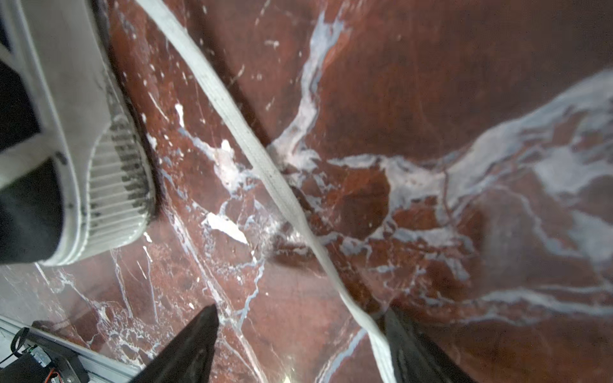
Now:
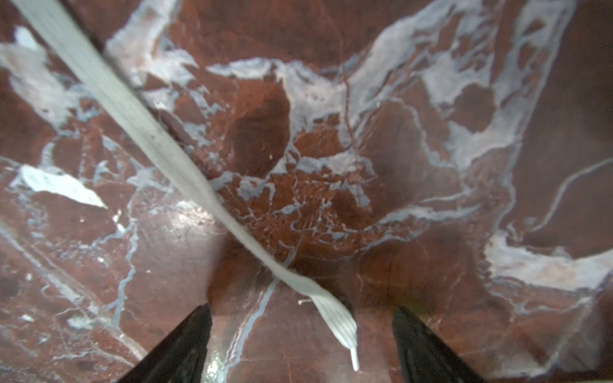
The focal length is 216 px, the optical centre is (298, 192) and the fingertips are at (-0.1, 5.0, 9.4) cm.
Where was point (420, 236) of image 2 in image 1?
[538, 325]
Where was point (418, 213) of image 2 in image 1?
[533, 299]
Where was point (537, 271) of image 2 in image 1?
out of view
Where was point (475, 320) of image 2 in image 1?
out of view
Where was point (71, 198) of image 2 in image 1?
[229, 235]
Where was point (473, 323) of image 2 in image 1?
out of view
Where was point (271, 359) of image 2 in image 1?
out of view
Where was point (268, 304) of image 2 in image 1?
[357, 348]
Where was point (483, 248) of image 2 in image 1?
out of view
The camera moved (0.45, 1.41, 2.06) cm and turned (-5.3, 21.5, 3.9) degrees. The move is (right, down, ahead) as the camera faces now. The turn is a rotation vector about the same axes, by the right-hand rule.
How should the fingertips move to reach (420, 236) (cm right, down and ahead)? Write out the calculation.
In image 1: (538, 325)
Lens distortion: small, but non-square pixels can throw off triangulation
Depth by eye ≈ 8.4 cm
Right of the camera = (x - centre x) * depth / focal length = (420 - 298) * 8.4 / 216 = 4.7 cm
Down from the camera = (y - centre y) * depth / focal length = (236 - 192) * 8.4 / 216 = 1.7 cm
From the fingertips = (right, down, depth) - fingertips = (4.7, 1.7, 8.4) - (-0.1, 5.0, 9.4) = (4.8, -3.3, -1.0) cm
Between the fingers? no
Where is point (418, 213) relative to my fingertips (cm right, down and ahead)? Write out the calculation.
In image 1: (533, 299)
Lens distortion: small, but non-square pixels can throw off triangulation
Depth by eye ≈ 8.0 cm
Right of the camera = (x - centre x) * depth / focal length = (418 - 298) * 8.0 / 216 = 4.4 cm
Down from the camera = (y - centre y) * depth / focal length = (213 - 192) * 8.0 / 216 = 0.8 cm
From the fingertips = (right, down, depth) - fingertips = (4.4, 0.8, 8.0) - (-0.1, 5.0, 9.4) = (4.5, -4.2, -1.4) cm
Between the fingers? no
